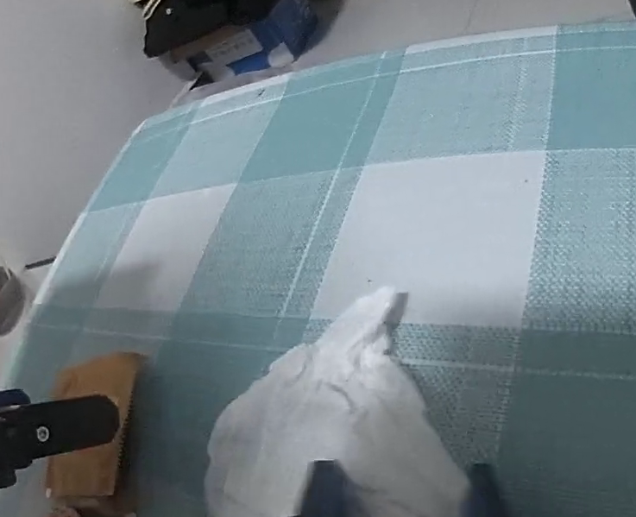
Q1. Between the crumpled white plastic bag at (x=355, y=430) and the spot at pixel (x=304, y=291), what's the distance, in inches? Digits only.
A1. 2.6

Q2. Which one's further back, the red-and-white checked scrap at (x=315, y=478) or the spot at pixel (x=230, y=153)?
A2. no red-and-white checked scrap in this image

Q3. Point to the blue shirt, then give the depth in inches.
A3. can't see any blue shirt

